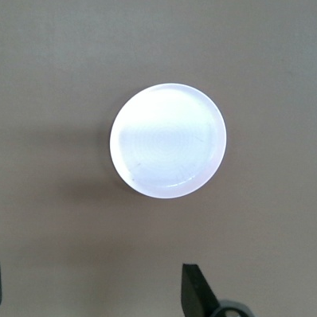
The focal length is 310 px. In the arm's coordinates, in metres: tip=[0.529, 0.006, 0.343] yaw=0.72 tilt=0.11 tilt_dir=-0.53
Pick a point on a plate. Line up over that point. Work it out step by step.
Plate: pixel (167, 140)
Where the gripper would land: (97, 148)
Offset right in the image: about 0.113 m
Offset up in the image: about 0.013 m
Image right, in the arm's axes = (cos(yaw), sin(yaw)) = (cos(0.72), sin(0.72)) = (0.752, 0.659)
Image up, in the arm's axes = (-sin(yaw), cos(yaw)) = (-0.659, 0.752)
Move = offset right * image right + offset up * image up = 0.113 * (0.752, 0.659) + 0.013 * (-0.659, 0.752) = (0.076, 0.084) m
Goal = tip + move = (0.529, 0.006) + (0.076, 0.084) = (0.605, 0.090) m
Distance to move = sqrt(0.076^2 + 0.084^2) = 0.113 m
Already lined up (within 0.02 m)? 0.113 >= 0.02, so no
